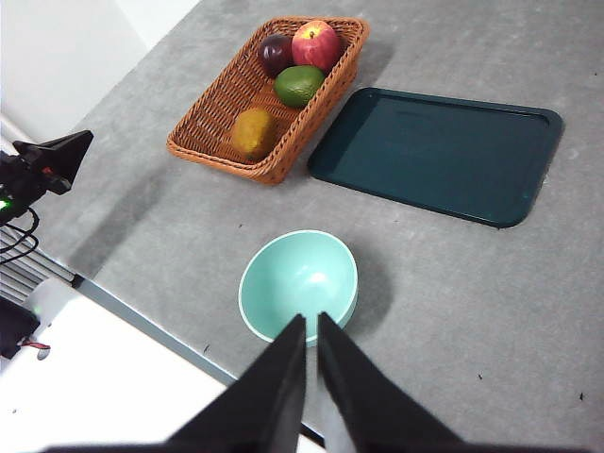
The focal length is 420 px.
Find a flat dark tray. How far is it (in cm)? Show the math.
Position in the image: (434, 150)
Edges: (335, 120), (545, 174)
Apparent size = sqrt((545 - 335)**2 + (174 - 120)**2) = 217 px
True size ~ 26.8 cm
Depth = focal length * true size / apparent size = 420 * 26.8 / 217 = 51.9 cm
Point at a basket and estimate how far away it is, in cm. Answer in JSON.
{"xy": [218, 104], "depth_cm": 63.0}
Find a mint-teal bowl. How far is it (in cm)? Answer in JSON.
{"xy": [297, 282], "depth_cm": 45.9}
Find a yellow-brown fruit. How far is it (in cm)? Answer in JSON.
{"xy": [253, 133], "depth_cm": 54.7}
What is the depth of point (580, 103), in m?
0.479
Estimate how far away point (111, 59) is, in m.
1.415
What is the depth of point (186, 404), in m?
0.432
